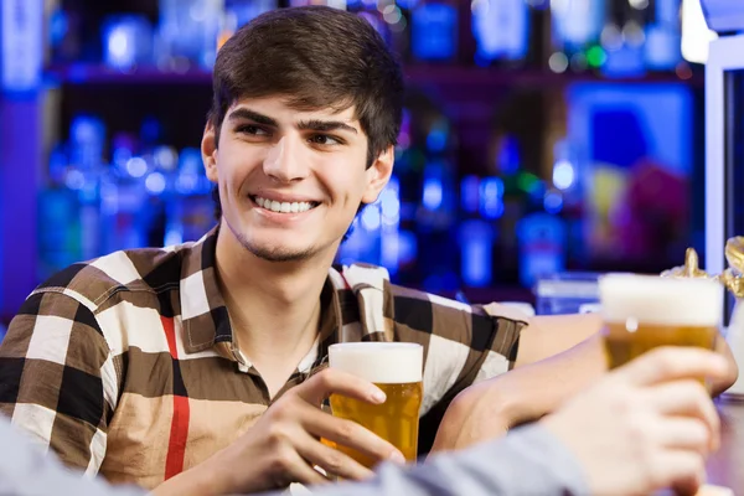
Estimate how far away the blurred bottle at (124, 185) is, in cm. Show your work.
Opposite edges: (124, 132), (124, 248)
Real size ≈ 38.5 cm
Size in the image = 248 - 132 = 116 px
Focal length ≈ 1010 px
Depth = focal length × real size / size in the image = 1010 × 38.5 / 116 = 335.2 cm
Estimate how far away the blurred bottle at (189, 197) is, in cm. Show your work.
Opposite edges: (195, 148), (188, 241)
Real size ≈ 30.9 cm
Size in the image = √((195 - 188)² + (241 - 148)²) = 93 px
Depth = focal length × real size / size in the image = 1010 × 30.9 / 93 = 335.6 cm
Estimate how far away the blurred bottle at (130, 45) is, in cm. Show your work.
Opposite edges: (126, 13), (126, 69)
Real size ≈ 18.9 cm
Size in the image = 69 - 13 = 56 px
Depth = focal length × real size / size in the image = 1010 × 18.9 / 56 = 340.9 cm
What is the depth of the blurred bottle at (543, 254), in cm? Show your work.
Opposite edges: (527, 215), (532, 286)
Real size ≈ 24.3 cm
Size in the image = √((532 - 527)² + (286 - 215)²) = 71 px
Depth = focal length × real size / size in the image = 1010 × 24.3 / 71 = 345.7 cm
